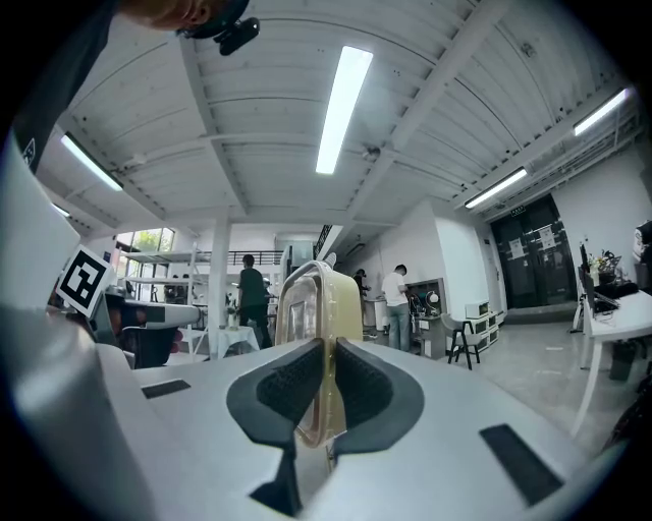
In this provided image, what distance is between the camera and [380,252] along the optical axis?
423.4cm

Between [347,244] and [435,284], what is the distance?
3192mm

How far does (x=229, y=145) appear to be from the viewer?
4.671 ft

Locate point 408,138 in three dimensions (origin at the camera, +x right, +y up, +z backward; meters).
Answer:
(0.851, 1.363, -1.314)

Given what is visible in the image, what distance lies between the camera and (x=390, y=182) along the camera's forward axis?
231.7 cm

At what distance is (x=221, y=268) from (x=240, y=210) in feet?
3.620

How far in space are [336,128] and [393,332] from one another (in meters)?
2.962

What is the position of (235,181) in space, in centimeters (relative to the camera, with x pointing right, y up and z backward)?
(-145.1, 125.8, -200.2)

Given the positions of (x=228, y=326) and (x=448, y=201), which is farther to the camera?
(x=448, y=201)

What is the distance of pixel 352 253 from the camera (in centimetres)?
542.3

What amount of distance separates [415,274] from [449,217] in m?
1.379

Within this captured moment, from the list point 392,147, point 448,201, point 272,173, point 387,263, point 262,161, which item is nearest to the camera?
point 392,147

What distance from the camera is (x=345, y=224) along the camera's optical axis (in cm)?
319.1

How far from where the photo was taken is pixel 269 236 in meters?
7.107

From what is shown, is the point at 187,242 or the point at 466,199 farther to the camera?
the point at 187,242

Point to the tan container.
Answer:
(317, 298)

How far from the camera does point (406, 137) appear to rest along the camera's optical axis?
130.9 centimetres

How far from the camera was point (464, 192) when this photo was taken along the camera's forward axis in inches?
92.85
